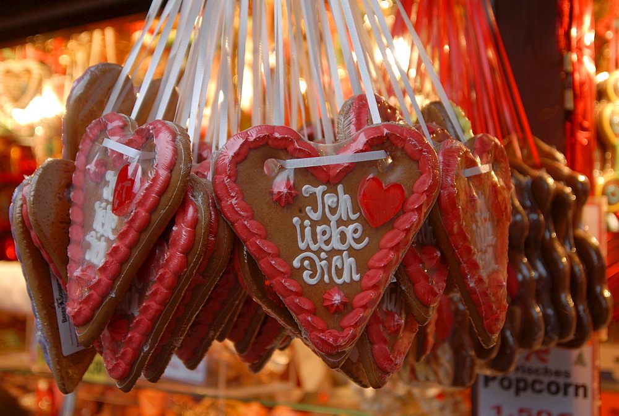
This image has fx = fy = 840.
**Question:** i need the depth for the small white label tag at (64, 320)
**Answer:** 65.0 centimetres

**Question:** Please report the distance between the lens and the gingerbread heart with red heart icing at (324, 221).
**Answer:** 56.1 centimetres

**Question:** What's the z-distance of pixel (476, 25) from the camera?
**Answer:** 84.5 centimetres

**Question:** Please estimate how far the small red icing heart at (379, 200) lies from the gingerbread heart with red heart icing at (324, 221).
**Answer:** 3.9 centimetres

